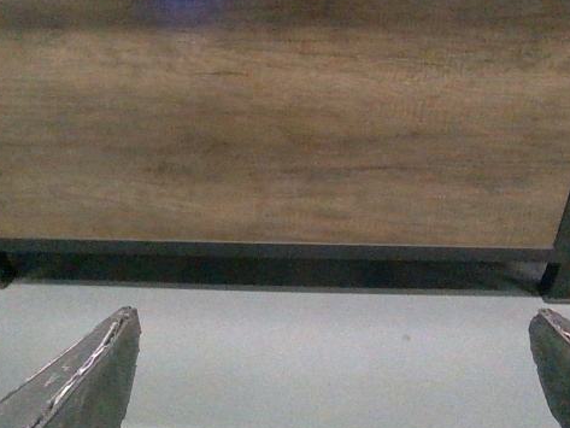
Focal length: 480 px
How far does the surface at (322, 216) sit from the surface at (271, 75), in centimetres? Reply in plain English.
approx 24.5 cm
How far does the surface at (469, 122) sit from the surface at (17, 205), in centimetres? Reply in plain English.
approx 75.2 cm
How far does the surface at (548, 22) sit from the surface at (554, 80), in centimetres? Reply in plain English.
approx 8.0 cm
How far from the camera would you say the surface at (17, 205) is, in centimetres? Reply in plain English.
Depth: 82.7 cm.
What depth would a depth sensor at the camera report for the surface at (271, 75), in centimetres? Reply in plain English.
Roughly 68.2 cm from the viewpoint.
